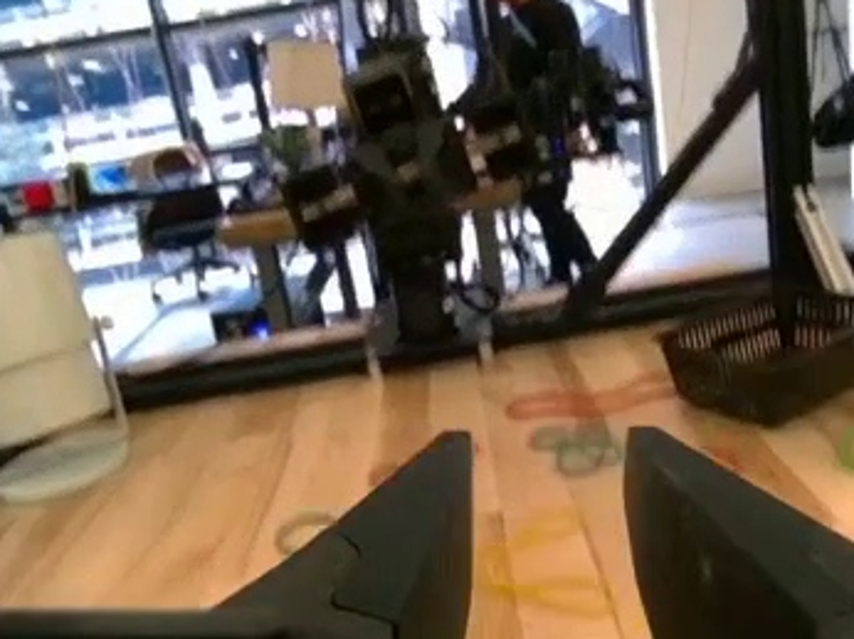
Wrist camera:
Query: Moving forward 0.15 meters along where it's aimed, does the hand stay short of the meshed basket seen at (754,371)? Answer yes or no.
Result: yes
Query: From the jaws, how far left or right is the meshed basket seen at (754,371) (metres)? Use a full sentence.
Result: To line the gripper up with the meshed basket seen at (754,371), it needs to move 0.166 meters to the right.
